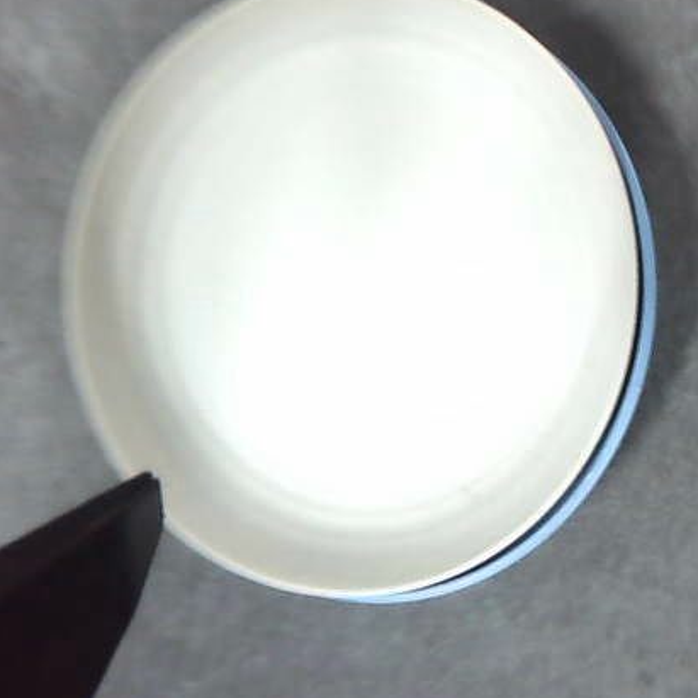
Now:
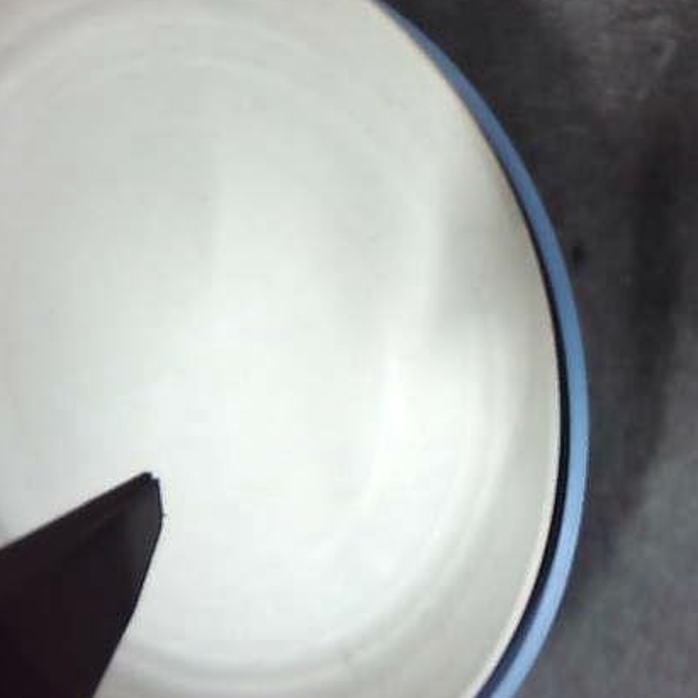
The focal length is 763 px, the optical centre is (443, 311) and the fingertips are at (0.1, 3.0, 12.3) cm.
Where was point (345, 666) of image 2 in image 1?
[465, 495]
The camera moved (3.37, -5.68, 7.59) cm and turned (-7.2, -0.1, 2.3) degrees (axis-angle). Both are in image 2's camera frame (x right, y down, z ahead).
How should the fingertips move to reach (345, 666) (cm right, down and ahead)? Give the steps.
Match in image 1: (465, 495)
Lens distortion: small
With the camera's turn undone = (465, 495) rotated by (7.2, 0.1, -2.3) degrees = (471, 395)
Parallax in y = 395 - 666 = -271 px
Pixels from centre = 395 - 311 = 84 px
Depth = (focal length * move down - pixels from centre * move ahead) / parallax = (763 * (-5.68) - 84 * 7.59) / (-271) = (-4333.84 - 637.56) / (-271) = -4971.4 / (-271) = 18.3 cm
Right of the camera = (x - centre x) * depth / focal length = (345 - 443) * 18.3 / 763 = -2.4 cm
Down from the camera = (y - centre y) * depth / focal length = (666 - 311) * 18.3 / 763 = 8.5 cm
From the fingertips = (right, down, depth) - fingertips = (-2.4, 8.5, 18.3) - (0.1, 3.0, 12.3) = (-2.5, 5.5, 6.0) cm
Would the fingertips close on that exact spot? no
